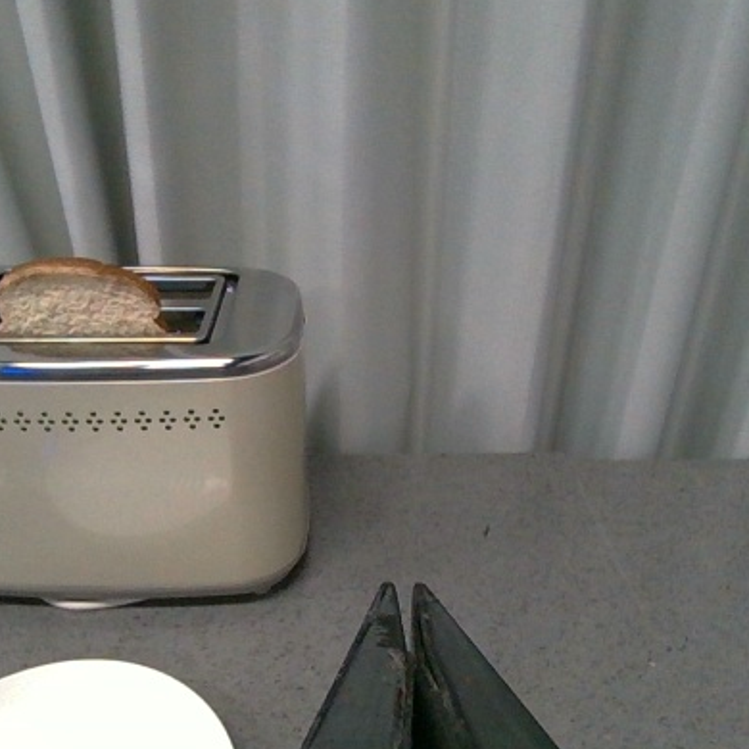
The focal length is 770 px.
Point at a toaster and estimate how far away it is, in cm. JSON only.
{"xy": [85, 471], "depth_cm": 44.1}
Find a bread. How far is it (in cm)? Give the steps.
Location: (73, 296)
Edge pixels: (78, 258), (78, 337)
Size in the image = 337 - 258 = 79 px
Real size ≈ 4.6 cm
Distance = focal length × real size / size in the image = 770 × 4.6 / 79 = 44.8 cm
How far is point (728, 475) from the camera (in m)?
0.644
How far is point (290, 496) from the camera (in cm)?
48.8
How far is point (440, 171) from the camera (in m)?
0.588
